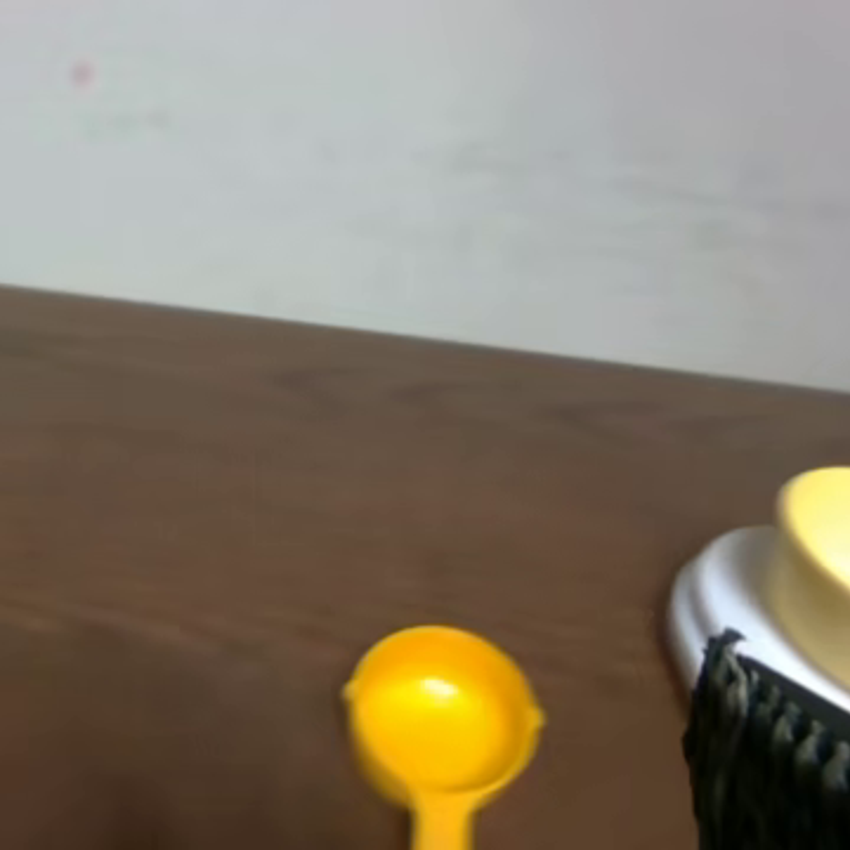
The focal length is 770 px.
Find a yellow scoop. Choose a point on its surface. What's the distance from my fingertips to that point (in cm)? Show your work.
Where the fingertips would meet: at (330, 698), depth ≈ 9.5 cm
Yellow scoop: at (442, 707), depth ≈ 30.0 cm
Ahead = object depth − fingertip depth = 30.0 − 9.5 = 20.5 cm
Right of the fingertips ≈ 4.2 cm
Down from the fingertips ≈ 7.6 cm
Straight-line distance = √(ahead² + right² + down²) = √(20.5² + 4.2² + 7.6²) = 22.3 cm
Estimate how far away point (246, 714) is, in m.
0.293
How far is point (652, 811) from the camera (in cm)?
27.7
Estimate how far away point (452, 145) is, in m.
0.547
